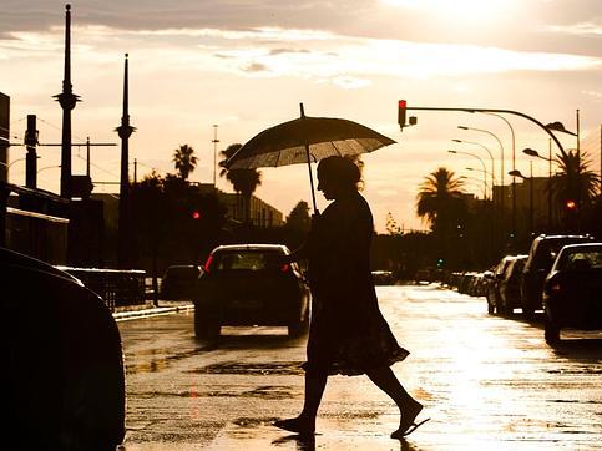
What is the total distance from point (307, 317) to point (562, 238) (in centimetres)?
757

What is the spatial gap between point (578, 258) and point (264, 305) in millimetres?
5228

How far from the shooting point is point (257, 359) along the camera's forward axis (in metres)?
19.4

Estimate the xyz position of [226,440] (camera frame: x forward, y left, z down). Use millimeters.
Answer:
(9906, 474, 1362)

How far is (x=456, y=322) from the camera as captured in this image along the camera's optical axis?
34.1 m

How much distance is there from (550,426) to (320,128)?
289 cm

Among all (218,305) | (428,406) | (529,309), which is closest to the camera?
(428,406)

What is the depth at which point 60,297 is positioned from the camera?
16.0ft

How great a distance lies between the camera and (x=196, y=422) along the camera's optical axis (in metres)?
11.0

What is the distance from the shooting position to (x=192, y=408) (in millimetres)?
12257

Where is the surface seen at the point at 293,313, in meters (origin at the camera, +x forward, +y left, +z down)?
(25.91, 0.12, 1.46)

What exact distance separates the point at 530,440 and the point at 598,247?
1485 cm

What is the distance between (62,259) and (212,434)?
2770cm

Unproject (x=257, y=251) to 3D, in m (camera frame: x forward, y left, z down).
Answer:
(26.02, 0.73, 0.43)

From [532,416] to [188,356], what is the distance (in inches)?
355

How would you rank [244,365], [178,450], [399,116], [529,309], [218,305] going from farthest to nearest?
[399,116] > [529,309] > [218,305] > [244,365] > [178,450]

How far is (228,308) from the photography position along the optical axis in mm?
25578

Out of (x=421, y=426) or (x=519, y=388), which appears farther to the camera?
(x=519, y=388)

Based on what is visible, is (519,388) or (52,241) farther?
(52,241)

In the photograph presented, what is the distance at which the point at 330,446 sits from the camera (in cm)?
965

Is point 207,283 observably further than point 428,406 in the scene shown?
Yes

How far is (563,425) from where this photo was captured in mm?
10876

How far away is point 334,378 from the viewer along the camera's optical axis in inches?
640
